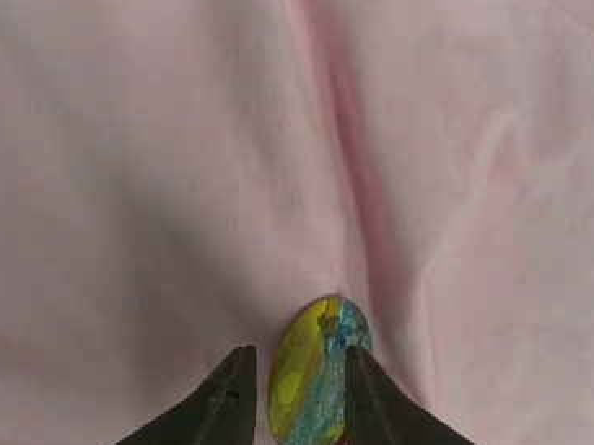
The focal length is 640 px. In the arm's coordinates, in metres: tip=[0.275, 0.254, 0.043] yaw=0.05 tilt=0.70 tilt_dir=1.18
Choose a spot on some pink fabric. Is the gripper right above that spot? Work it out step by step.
Pink fabric: at (106, 123)
Going straight down, the gripper lands at: (271, 329)
Gap right in the image ≈ -0.038 m
Gap up in the image ≈ 0.054 m
Image right, in the arm's axes = (cos(yaw), sin(yaw)) = (cos(0.05), sin(0.05)) = (0.999, 0.050)
Image up, in the arm's axes = (-sin(yaw), cos(yaw)) = (-0.050, 0.999)
Move = gap right × image right + gap up × image up = -0.038 × (0.999, 0.050) + 0.054 × (-0.050, 0.999) = (-0.041, 0.052) m
Goal = tip + move = (0.275, 0.254) + (-0.041, 0.052) = (0.234, 0.306) m
Length of the move = √((-0.041)² + 0.052²) = 0.066 m
Lined up (within 0.02 m)? 0.066 ≥ 0.02, so no
